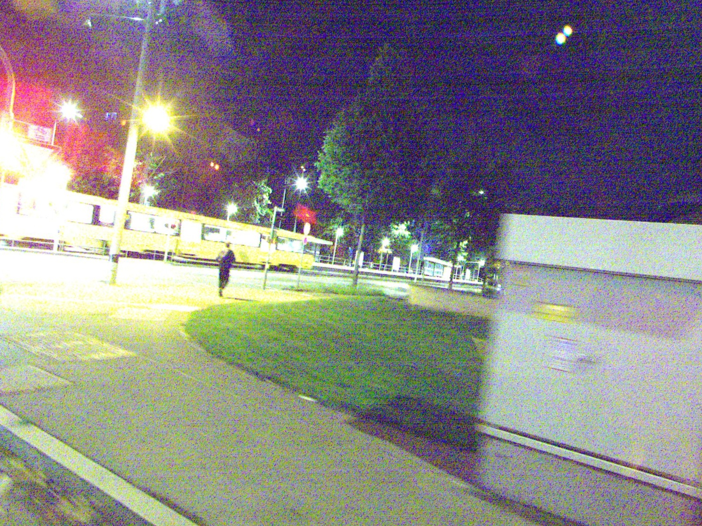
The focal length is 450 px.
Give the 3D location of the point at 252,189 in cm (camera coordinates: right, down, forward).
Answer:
(-1236, -890, 5755)

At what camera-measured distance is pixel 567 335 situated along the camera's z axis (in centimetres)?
292

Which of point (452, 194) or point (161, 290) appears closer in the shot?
point (161, 290)

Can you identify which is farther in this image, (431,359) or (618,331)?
(431,359)

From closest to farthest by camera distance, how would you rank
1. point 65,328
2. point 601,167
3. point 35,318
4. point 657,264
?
point 657,264, point 601,167, point 65,328, point 35,318

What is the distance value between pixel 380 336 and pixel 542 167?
4339 mm

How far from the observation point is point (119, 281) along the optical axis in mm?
17446

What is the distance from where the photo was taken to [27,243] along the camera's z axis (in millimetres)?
25520

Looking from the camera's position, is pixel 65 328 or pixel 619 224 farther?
pixel 65 328

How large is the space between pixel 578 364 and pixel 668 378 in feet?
1.63

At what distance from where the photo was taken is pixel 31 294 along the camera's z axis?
1057cm

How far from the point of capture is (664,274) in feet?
8.60

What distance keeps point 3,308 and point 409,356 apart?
23.5ft

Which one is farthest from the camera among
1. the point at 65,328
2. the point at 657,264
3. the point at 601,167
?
the point at 65,328

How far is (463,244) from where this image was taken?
37.9m

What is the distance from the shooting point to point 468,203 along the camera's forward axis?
34.7 m

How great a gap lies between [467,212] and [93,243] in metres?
26.2

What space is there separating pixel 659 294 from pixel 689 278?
187 mm

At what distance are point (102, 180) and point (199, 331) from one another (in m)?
52.9

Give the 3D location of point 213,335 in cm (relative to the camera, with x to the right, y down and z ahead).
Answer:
(-214, 110, 710)

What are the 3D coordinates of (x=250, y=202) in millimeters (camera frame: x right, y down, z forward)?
(-12444, -7260, 57091)

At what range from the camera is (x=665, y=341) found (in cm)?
263

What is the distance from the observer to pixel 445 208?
38.6m
